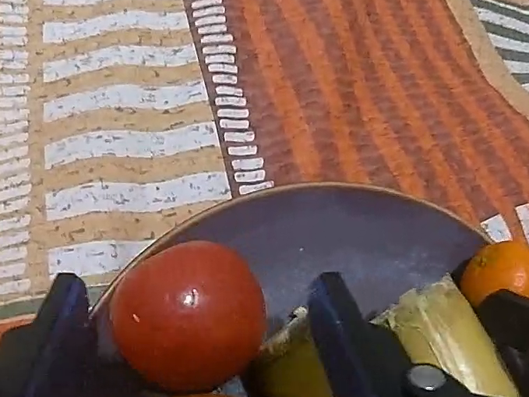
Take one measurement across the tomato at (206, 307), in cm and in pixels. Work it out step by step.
Real size ~ 4.3 cm
Edge pixels: (122, 355), (256, 280)
Size in pixels = sqrt((256 - 122)**2 + (355 - 280)**2) = 154 px
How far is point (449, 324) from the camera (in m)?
0.131
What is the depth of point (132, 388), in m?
0.137
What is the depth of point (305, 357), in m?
0.127
